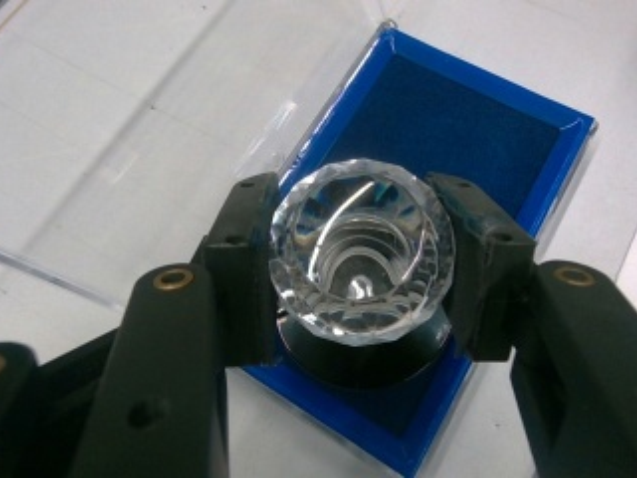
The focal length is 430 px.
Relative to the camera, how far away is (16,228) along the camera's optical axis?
170mm

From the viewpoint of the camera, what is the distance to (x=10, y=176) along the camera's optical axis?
0.177 m

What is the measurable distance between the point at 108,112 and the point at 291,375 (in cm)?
13.3

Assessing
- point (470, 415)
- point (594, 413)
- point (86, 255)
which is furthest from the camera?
point (86, 255)

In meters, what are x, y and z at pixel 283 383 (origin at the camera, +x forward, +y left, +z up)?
(0.130, 0.010, -0.043)

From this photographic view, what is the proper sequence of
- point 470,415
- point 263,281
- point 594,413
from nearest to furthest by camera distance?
point 594,413
point 263,281
point 470,415

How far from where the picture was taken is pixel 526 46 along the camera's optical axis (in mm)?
175

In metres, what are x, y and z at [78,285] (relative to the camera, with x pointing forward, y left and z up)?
(0.161, 0.088, -0.017)

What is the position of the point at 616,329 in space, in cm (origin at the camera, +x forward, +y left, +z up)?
(6.3, -4.5, -1.4)

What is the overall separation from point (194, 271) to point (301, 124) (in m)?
0.107

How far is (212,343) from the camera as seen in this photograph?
64 mm

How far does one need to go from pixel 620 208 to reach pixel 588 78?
55 millimetres

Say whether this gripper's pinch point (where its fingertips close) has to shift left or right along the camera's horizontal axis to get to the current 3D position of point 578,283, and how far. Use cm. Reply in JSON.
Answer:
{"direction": "right", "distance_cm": 3.7}

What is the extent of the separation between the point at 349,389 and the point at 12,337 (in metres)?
0.128

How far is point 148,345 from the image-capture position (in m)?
0.063

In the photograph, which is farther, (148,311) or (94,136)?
(94,136)

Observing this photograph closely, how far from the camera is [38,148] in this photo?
17.9cm

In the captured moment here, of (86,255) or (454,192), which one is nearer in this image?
(454,192)

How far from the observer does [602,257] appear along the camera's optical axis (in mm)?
148

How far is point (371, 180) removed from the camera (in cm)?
10.2

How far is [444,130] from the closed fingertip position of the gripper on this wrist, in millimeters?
66

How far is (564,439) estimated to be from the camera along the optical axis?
0.063 m

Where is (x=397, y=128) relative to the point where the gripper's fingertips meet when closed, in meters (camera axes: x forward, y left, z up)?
(0.044, -0.020, 0.035)

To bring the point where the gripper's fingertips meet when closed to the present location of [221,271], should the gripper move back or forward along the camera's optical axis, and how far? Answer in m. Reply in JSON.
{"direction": "back", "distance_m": 0.027}

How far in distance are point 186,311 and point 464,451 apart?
0.354 feet

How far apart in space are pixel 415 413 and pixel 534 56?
0.482 ft

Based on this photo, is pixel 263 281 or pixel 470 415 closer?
pixel 263 281
